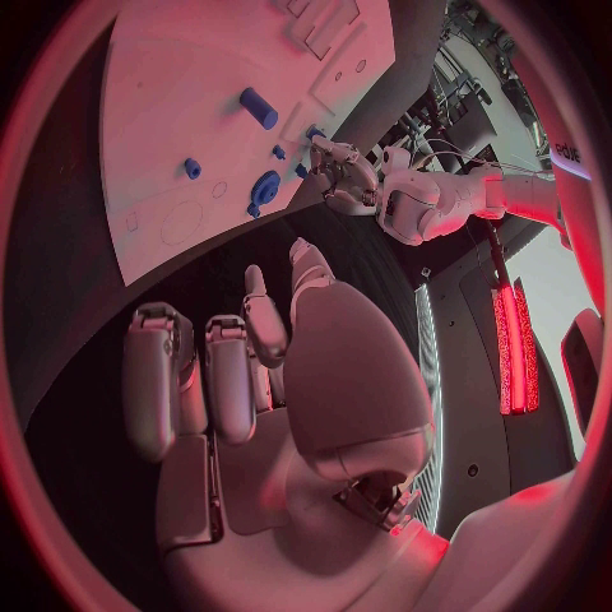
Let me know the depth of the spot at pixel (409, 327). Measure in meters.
1.68
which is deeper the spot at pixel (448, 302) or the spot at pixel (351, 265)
spot at pixel (448, 302)
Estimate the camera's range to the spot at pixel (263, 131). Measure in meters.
0.17
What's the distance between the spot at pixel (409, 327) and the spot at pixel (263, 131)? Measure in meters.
2.00
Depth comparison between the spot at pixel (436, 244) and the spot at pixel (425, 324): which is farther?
spot at pixel (436, 244)
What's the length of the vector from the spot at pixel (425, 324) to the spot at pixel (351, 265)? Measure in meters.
1.32
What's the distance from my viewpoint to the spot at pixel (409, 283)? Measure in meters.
2.32
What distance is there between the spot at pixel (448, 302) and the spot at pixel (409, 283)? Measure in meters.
0.71
